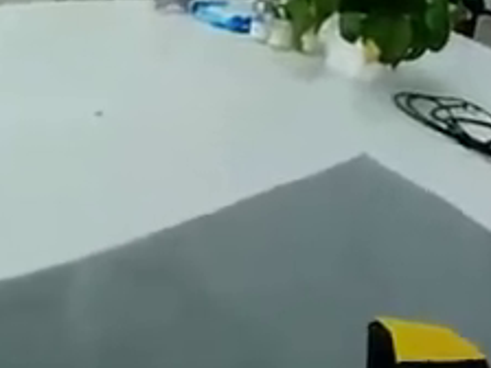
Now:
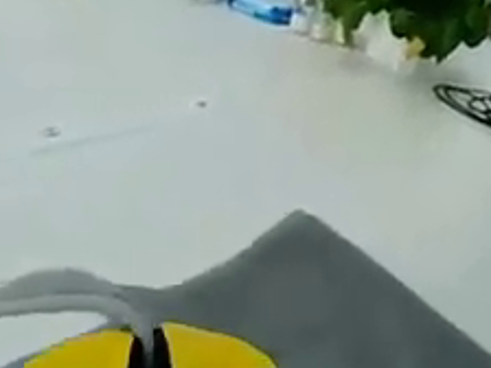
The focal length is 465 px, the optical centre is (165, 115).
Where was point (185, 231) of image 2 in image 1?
[29, 231]
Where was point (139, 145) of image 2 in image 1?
[24, 150]
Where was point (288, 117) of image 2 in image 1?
[199, 125]
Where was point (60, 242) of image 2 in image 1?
out of view
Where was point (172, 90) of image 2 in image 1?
[85, 99]
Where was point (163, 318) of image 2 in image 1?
out of view
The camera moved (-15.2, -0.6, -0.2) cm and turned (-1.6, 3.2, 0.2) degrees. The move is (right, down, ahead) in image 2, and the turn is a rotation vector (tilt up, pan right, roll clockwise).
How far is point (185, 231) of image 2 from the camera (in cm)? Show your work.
In image 1: (29, 231)
Lens distortion: too large to triangulate
Estimated depth: about 37.2 cm
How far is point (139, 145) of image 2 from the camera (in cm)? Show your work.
In image 1: (24, 150)
Lens distortion: too large to triangulate
Estimated depth: about 48.0 cm
